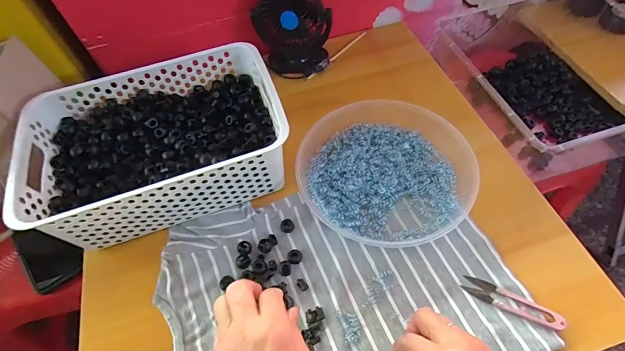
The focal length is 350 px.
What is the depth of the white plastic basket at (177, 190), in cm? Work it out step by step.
Edge pixels: (3, 197), (288, 122)
Real size ≈ 39.3 cm
Size in pixels = sqrt((288 - 3)^2 + (197 - 122)^2) = 295 px
Depth = focal length * real size / size in pixels = 350 * 39.3 / 295 = 46.6 cm
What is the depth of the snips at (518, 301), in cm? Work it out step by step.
Edge pixels: (460, 285), (564, 329)
Real size ≈ 12.4 cm
Size in pixels = sqrt((564 - 460)^2 + (329 - 285)^2) = 113 px
Depth = focal length * real size / size in pixels = 350 * 12.4 / 113 = 38.4 cm
